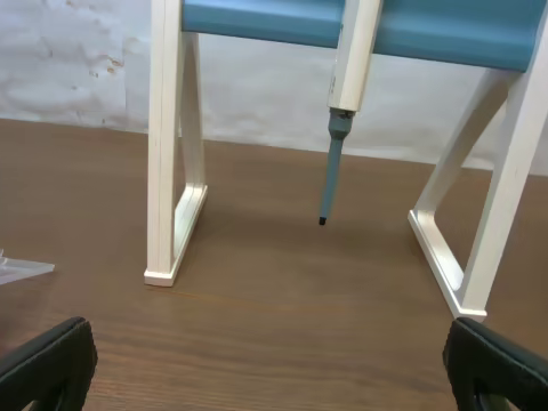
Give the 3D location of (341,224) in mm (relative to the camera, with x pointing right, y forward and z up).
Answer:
(82, 452, -23)

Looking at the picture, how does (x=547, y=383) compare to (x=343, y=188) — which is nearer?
(x=547, y=383)

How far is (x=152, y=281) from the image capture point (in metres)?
0.33

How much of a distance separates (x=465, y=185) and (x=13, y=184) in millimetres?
625

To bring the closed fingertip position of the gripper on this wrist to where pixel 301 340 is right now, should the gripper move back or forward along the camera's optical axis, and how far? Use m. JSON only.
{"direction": "forward", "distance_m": 0.206}

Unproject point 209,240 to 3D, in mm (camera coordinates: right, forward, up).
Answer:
(-69, 400, -37)

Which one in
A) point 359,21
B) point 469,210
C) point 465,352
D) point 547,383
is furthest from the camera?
point 469,210

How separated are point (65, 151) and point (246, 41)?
307 mm

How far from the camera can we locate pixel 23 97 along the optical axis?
1.947 feet

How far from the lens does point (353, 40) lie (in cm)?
25.5

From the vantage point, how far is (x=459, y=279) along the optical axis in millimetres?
369

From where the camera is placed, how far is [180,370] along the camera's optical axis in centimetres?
26.9

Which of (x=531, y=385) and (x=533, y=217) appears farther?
(x=533, y=217)

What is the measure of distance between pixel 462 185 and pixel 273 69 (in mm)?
341

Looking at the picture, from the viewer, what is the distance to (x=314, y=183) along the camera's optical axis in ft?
1.76

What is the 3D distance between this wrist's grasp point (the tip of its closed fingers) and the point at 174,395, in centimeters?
19.5

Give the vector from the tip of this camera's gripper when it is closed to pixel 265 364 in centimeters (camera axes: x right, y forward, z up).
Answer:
(-0.6, 18.3, -8.5)

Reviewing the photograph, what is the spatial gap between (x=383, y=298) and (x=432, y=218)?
0.496 feet

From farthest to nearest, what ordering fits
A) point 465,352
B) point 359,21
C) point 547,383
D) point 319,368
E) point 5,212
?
point 5,212 > point 319,368 > point 359,21 > point 465,352 > point 547,383

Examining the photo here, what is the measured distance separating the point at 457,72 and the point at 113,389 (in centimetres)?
60.0

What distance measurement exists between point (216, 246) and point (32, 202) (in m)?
0.22

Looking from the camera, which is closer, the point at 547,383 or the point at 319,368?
the point at 547,383

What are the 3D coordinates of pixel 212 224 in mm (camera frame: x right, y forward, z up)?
(-69, 424, -21)

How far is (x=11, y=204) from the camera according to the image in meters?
0.41

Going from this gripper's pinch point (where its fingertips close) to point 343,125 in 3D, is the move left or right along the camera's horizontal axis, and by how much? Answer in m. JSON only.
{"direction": "right", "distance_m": 0.050}

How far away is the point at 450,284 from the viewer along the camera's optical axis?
1.184ft

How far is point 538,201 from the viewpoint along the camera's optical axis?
558 millimetres
